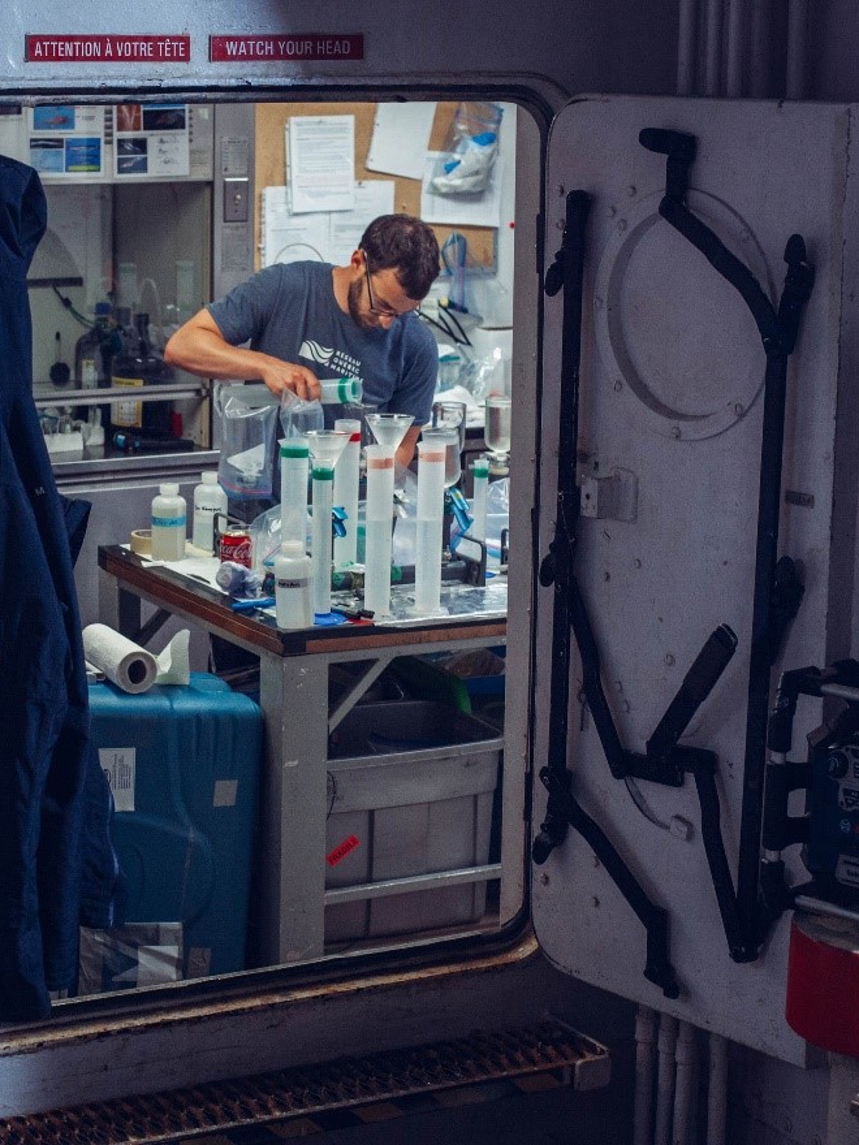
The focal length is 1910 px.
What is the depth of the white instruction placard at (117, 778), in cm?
412.5
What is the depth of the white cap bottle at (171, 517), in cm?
475.0
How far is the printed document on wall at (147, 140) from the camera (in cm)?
622.7
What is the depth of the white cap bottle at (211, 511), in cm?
485.9
